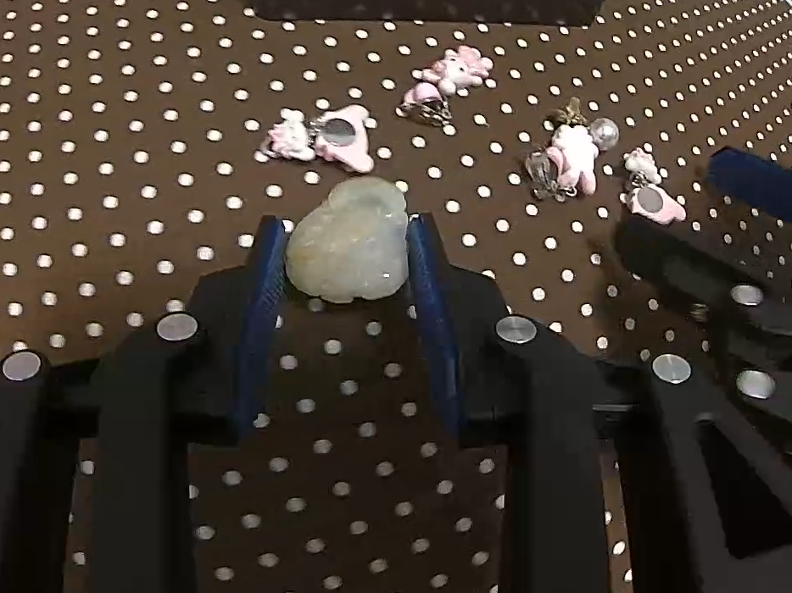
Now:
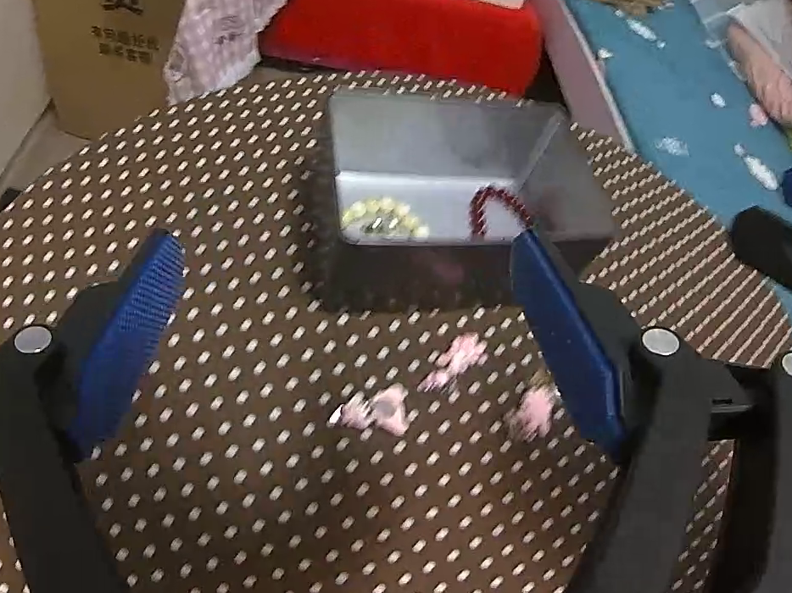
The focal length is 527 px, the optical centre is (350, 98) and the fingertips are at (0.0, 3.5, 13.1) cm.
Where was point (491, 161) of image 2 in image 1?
out of view
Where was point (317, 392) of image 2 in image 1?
[240, 114]
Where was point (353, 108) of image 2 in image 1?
out of view
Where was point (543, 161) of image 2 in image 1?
out of view
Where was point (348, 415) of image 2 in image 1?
[285, 142]
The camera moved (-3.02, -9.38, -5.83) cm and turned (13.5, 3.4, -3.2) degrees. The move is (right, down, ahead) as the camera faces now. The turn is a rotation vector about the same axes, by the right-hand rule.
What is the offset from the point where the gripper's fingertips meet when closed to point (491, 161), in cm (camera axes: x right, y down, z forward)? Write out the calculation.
Match in image 1: out of view, so can't triangulate
Estimated depth ≈ 32.3 cm
Right of the camera ≈ 8.9 cm
Down from the camera ≈ 3.9 cm
From the fingertips = (right, down, depth) − fingertips = (8.9, 3.9, 32.3) − (0.0, 3.5, 13.1) = (8.9, 0.4, 19.2) cm
Would closing now pinch that exact spot? no
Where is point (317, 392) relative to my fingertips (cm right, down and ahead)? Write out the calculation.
Match in image 1: (240, 114)
Lens distortion: too large to triangulate
Estimated depth ≈ 21.5 cm
Right of the camera ≈ -1.5 cm
Down from the camera ≈ 13.5 cm
From the fingertips = (right, down, depth) − fingertips = (-1.5, 13.5, 21.5) − (0.0, 3.5, 13.1) = (-1.5, 10.0, 8.4) cm
Would closing now pinch that exact spot? no
